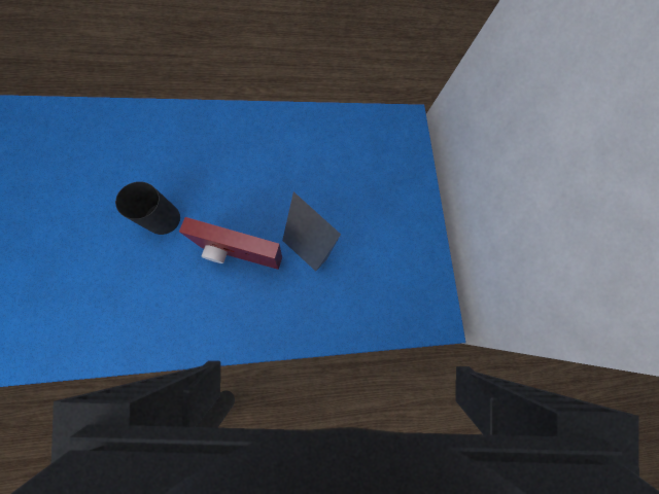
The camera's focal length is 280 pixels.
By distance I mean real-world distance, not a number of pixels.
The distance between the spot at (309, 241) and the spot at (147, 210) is 14.3 in.
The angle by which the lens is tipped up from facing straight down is 15°.
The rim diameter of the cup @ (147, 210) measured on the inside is 2.8 in.
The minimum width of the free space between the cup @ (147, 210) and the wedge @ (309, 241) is 8.8 in.
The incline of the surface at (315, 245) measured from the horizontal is 79°.
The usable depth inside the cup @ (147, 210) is 3.9 in.
